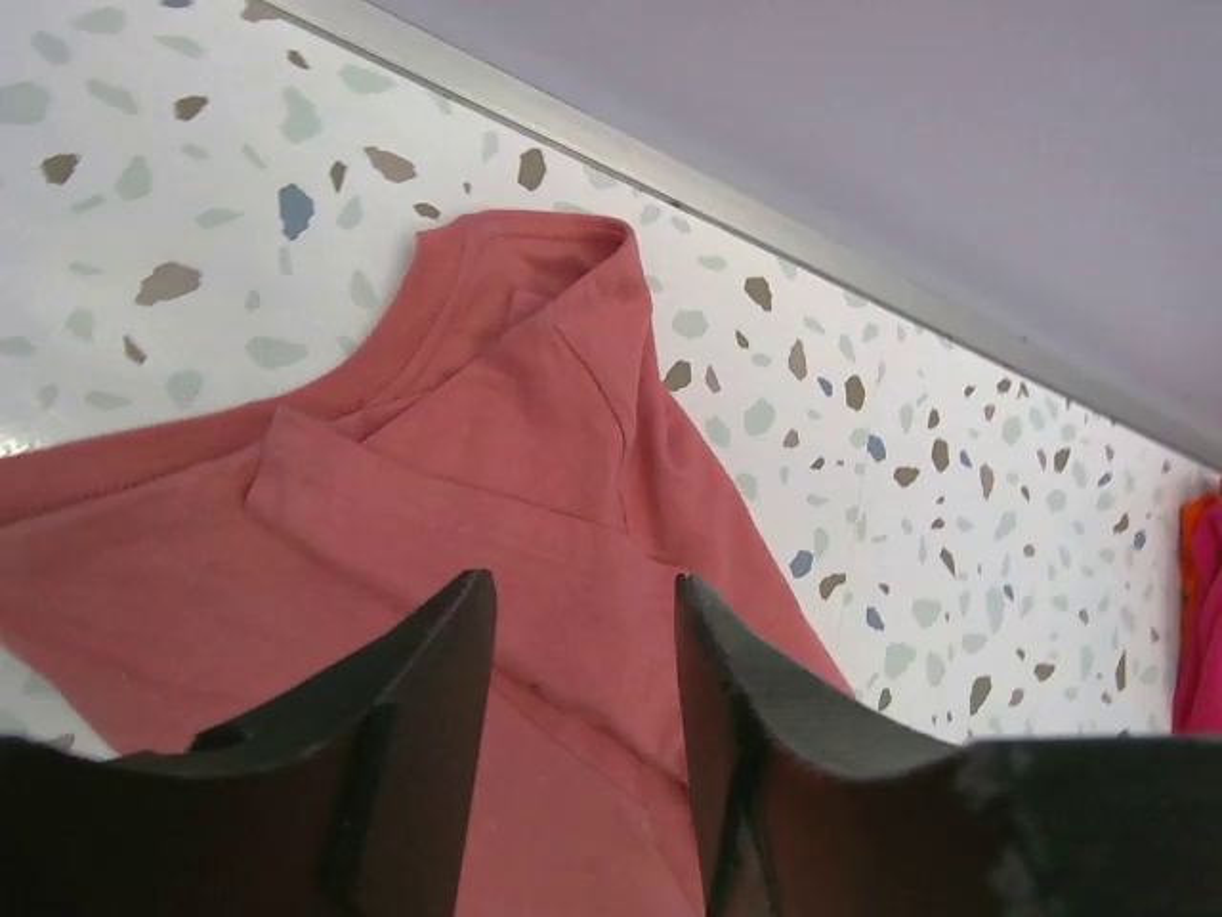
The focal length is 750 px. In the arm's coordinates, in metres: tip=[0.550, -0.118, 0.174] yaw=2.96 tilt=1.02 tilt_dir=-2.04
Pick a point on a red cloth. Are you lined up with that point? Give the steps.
Red cloth: at (193, 564)
Going straight down, the gripper lands at: (424, 570)
Offset right in the image ≈ -0.080 m
Offset up in the image ≈ 0.002 m
Image right, in the arm's axes = (cos(yaw), sin(yaw)) = (cos(2.96), sin(2.96)) = (-0.984, 0.181)
Image up, in the arm's axes = (-sin(yaw), cos(yaw)) = (-0.181, -0.984)
Move = offset right × image right + offset up × image up = -0.080 × (-0.984, 0.181) + 0.002 × (-0.181, -0.984) = (0.078, -0.016) m
Target = tip + move = (0.550, -0.118) + (0.078, -0.016) = (0.628, -0.134) m
Length of the move = √(0.078² + (-0.016)²) = 0.080 m
Lined up (within 0.02 m)? 0.080 ≥ 0.02, so no
